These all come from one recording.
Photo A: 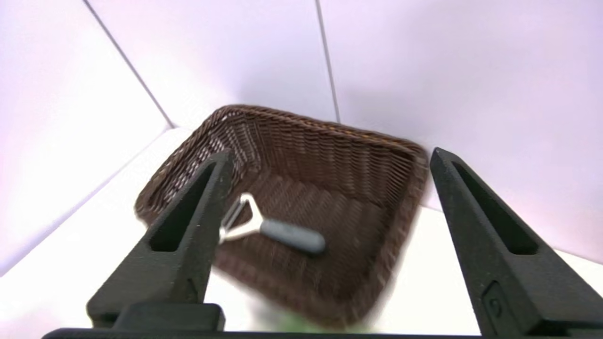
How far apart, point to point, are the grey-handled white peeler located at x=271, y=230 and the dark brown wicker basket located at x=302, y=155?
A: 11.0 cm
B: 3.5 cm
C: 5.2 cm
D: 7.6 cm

A: 11.0 cm

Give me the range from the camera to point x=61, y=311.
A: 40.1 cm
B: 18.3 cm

A: 40.1 cm

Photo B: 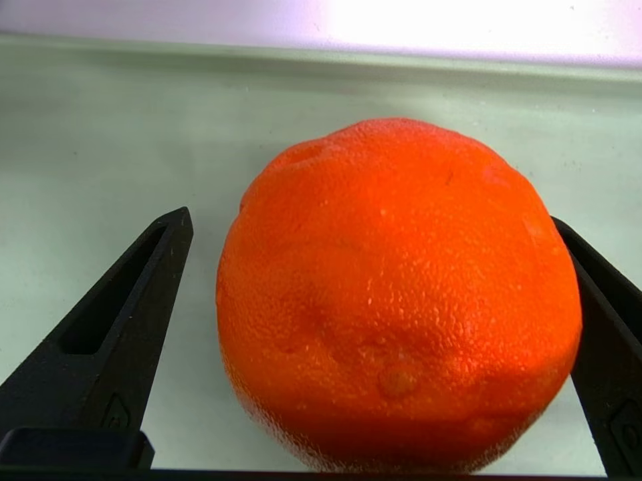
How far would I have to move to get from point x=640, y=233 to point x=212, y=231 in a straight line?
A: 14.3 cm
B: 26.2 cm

A: 14.3 cm

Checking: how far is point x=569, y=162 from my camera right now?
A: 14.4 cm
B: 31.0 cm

A: 14.4 cm

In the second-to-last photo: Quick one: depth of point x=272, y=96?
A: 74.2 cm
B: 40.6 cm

B: 40.6 cm

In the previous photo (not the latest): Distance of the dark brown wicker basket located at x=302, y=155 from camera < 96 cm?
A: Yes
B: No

A: Yes

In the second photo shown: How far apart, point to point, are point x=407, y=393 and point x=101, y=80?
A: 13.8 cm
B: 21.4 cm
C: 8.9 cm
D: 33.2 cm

A: 13.8 cm

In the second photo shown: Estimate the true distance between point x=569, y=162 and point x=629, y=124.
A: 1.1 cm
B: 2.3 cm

B: 2.3 cm

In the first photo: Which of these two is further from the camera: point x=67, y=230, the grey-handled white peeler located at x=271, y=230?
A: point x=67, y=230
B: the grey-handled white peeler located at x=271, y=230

A: point x=67, y=230

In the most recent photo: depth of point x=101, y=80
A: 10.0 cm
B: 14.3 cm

B: 14.3 cm

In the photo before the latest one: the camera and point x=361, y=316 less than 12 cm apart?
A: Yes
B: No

B: No

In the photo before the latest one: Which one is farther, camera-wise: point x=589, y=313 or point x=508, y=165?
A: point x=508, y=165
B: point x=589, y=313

A: point x=508, y=165

